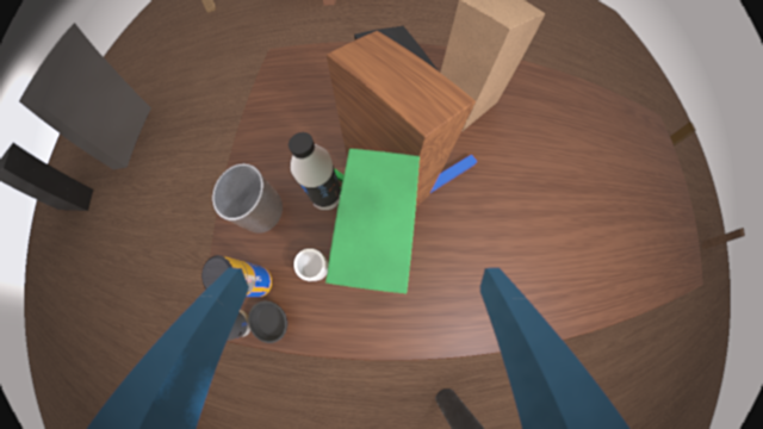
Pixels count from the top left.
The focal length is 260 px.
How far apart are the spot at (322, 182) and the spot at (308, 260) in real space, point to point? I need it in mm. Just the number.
143
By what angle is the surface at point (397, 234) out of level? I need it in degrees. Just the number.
0
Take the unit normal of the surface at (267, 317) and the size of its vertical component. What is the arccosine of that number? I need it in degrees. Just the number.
0
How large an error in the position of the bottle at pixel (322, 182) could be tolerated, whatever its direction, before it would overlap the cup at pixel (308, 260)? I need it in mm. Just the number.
74
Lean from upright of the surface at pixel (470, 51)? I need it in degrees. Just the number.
0
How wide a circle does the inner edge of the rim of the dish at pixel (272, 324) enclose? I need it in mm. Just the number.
64
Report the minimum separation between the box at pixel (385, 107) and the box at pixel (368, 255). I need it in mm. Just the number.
14
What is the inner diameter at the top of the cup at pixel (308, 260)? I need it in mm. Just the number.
41
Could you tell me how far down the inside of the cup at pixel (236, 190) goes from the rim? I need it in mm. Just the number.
89
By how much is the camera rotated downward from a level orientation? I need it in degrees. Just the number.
73
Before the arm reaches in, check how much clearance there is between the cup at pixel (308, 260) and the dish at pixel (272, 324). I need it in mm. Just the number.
63
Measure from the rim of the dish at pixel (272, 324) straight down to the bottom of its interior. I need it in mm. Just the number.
19
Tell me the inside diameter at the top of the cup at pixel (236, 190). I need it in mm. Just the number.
85
